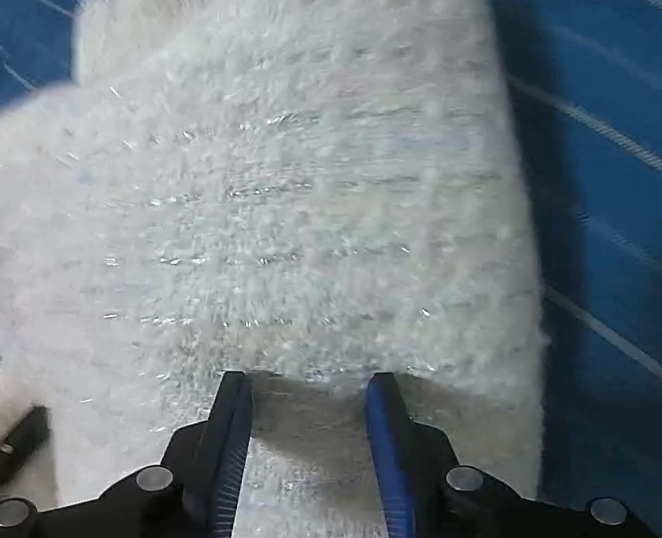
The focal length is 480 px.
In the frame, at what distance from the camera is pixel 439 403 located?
0.13 metres

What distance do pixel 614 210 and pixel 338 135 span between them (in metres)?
0.09

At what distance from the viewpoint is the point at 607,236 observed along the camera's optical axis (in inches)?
5.24

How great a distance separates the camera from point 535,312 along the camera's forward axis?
123 millimetres

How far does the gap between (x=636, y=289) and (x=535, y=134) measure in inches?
2.27

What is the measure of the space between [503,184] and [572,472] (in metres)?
0.10

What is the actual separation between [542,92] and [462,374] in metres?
0.09

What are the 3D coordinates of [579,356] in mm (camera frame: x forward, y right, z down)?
(136, 77, 27)

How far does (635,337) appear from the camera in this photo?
0.13 meters

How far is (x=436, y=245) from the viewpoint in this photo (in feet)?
0.41

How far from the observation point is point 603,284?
0.13 metres

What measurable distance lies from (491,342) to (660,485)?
85mm

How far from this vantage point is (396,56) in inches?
4.96

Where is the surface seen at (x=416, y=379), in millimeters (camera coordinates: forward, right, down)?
(129, 23, 30)

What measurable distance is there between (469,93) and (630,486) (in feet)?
0.44

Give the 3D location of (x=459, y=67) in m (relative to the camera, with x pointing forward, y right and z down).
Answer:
(0.124, 0.036, -0.055)

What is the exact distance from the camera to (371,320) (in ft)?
0.43

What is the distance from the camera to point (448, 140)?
124mm
